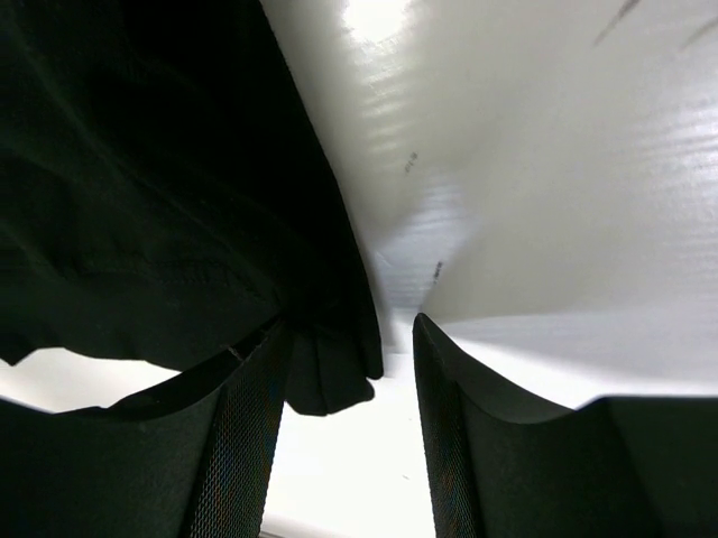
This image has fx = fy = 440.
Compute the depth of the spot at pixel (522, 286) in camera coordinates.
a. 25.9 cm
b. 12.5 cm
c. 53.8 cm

b. 12.5 cm

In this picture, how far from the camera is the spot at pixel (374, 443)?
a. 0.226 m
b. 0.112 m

a. 0.226 m

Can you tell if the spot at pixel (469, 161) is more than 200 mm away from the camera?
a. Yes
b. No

b. No

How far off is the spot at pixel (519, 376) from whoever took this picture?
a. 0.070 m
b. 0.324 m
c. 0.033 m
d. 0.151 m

d. 0.151 m

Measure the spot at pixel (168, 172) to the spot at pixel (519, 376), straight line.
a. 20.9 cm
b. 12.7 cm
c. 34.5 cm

b. 12.7 cm

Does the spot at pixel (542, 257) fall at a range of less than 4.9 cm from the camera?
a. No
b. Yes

a. No

